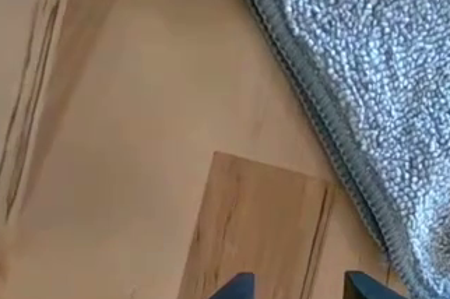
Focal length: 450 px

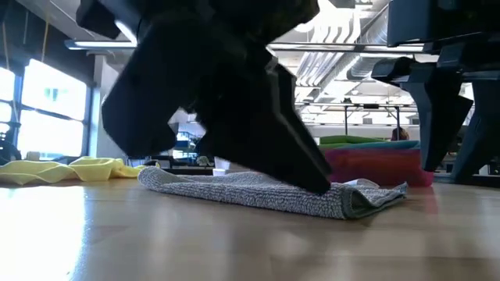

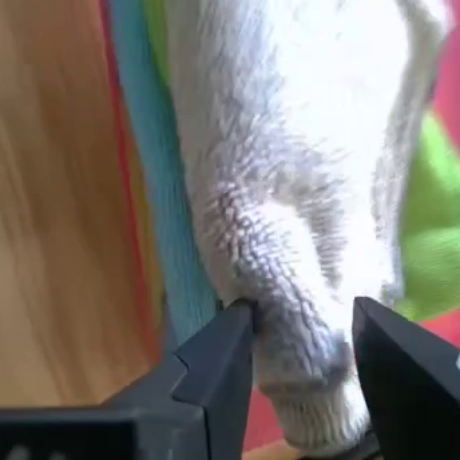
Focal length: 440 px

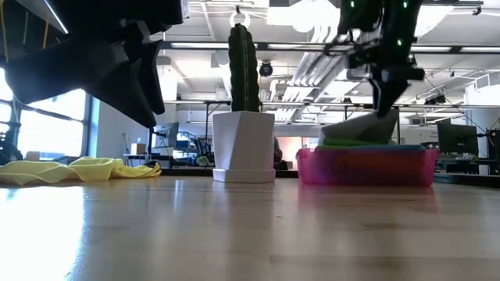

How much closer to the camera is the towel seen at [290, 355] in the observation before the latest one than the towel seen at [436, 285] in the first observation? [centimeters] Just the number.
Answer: 4.5
